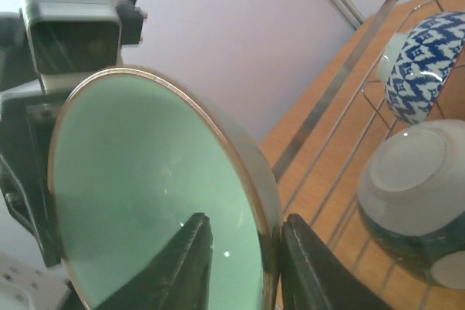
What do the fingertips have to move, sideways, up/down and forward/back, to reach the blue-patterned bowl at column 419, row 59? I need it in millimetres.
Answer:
Right by 141 mm / up by 11 mm / forward by 174 mm
